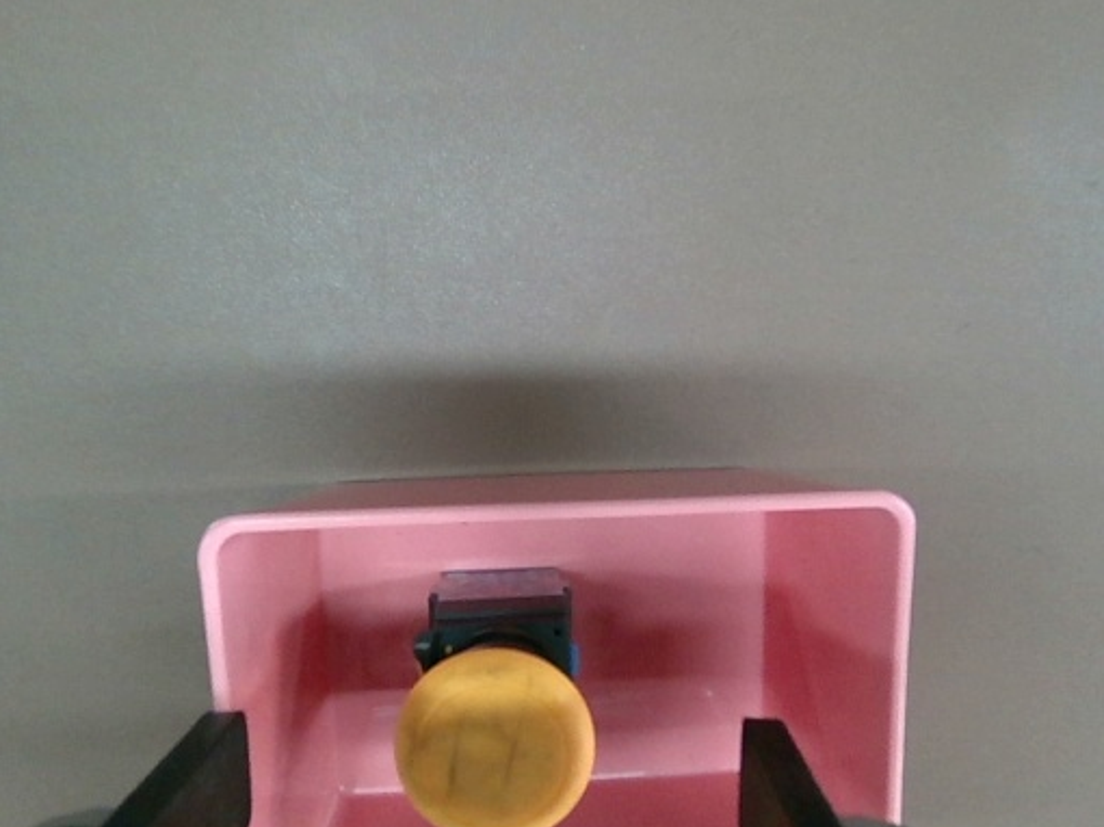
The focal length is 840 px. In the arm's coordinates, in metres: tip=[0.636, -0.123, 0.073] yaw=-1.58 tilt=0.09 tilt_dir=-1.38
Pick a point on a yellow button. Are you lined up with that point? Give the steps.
Yellow button: at (496, 732)
Going straight down, the gripper lands at: (502, 739)
Offset right in the image ≈ -0.001 m
Offset up in the image ≈ 0.005 m
Image right, in the arm's axes = (cos(yaw), sin(yaw)) = (cos(-1.58), sin(-1.58)) = (-0.009, -1.000)
Image up, in the arm's axes = (-sin(yaw), cos(yaw)) = (1.000, -0.009)
Move = offset right * image right + offset up * image up = -0.001 * (-0.009, -1.000) + 0.005 * (1.000, -0.009) = (0.005, 0.001) m
New position = tip + move = (0.636, -0.123) + (0.005, 0.001) = (0.641, -0.122) m
Length of the move = sqrt(0.005^2 + 0.001^2) = 0.005 m
Lined up (within 0.02 m)? 0.005 < 0.02, so yes
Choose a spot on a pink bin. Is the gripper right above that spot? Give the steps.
Pink bin: at (741, 594)
Going straight down, the gripper lands at: (502, 739)
Offset right in the image ≈ 0.073 m
Offset up in the image ≈ 0.003 m
Image right, in the arm's axes = (cos(yaw), sin(yaw)) = (cos(-1.58), sin(-1.58)) = (-0.009, -1.000)
Image up, in the arm's axes = (-sin(yaw), cos(yaw)) = (1.000, -0.009)
Move = offset right * image right + offset up * image up = 0.073 * (-0.009, -1.000) + 0.003 * (1.000, -0.009) = (0.002, -0.073) m
New position = tip + move = (0.636, -0.123) + (0.002, -0.073) = (0.638, -0.196) m
Length of the move = sqrt(0.002^2 + (-0.073)^2) = 0.073 m
Lined up (within 0.02 m)? 0.073 >= 0.02, so no
